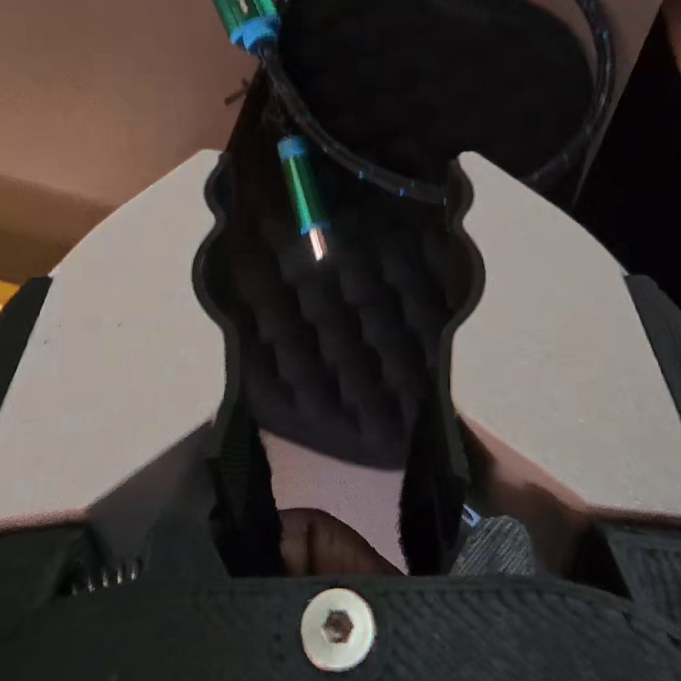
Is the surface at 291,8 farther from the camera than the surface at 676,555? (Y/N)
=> Y
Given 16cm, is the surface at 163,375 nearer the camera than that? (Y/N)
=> Y
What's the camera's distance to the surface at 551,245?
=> Somewhere near 9.6cm.
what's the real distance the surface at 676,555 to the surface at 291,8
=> Approximately 21.4cm.
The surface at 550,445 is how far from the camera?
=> That's 7.2cm.
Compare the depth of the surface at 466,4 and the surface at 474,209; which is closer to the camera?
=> The surface at 474,209 is closer to the camera.
